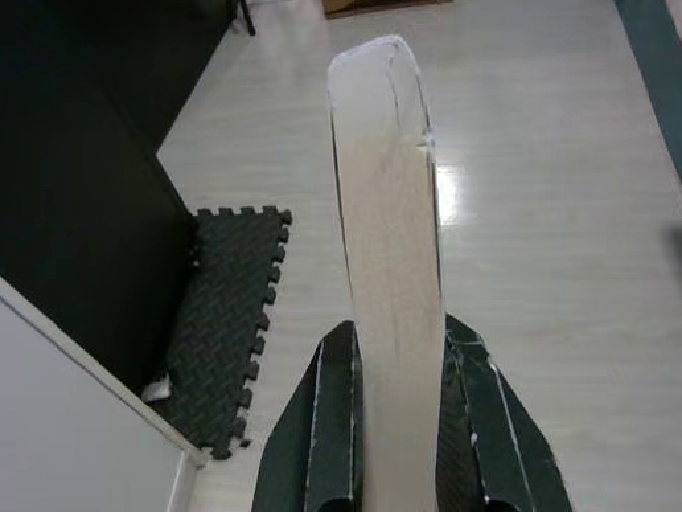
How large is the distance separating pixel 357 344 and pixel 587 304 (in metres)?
0.923

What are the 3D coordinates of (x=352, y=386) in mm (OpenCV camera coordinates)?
(2, 19, 79)

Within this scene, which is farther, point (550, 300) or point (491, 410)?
point (550, 300)

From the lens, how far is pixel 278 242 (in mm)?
1113

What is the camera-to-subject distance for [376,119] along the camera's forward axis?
0.279ft

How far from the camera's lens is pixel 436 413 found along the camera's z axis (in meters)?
0.079

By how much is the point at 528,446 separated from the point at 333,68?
0.209ft

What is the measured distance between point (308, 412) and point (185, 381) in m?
0.934

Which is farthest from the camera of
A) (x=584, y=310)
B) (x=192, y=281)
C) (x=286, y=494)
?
(x=192, y=281)

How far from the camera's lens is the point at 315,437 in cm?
7.2

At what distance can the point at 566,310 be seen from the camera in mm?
901

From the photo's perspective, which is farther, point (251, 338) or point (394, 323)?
point (251, 338)

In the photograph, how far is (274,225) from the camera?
1142 millimetres

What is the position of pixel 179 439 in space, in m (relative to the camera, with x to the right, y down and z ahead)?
(-0.238, 0.272, 0.797)

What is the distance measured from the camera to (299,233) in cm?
113.6

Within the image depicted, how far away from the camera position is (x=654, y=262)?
0.938 metres

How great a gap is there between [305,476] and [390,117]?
0.054m
